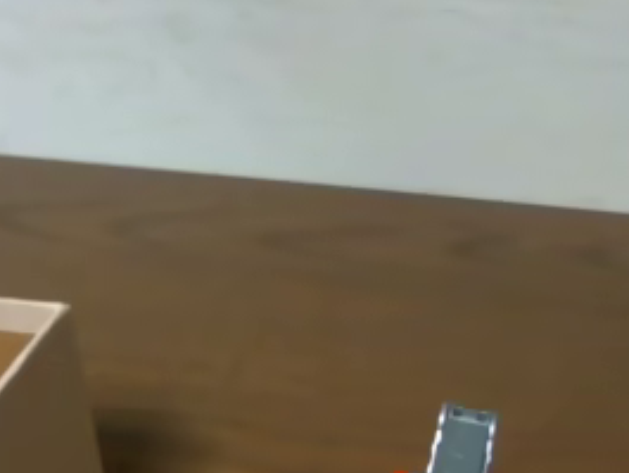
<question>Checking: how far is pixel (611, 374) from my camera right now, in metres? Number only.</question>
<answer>0.403</answer>
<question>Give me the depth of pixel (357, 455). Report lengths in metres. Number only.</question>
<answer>0.352</answer>
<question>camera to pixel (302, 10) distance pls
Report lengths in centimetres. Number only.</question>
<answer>55.3</answer>
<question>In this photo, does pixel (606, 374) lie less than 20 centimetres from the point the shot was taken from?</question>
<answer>no</answer>
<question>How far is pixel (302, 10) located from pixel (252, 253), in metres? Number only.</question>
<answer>0.172</answer>
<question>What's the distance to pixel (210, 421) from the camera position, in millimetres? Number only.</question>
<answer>375</answer>
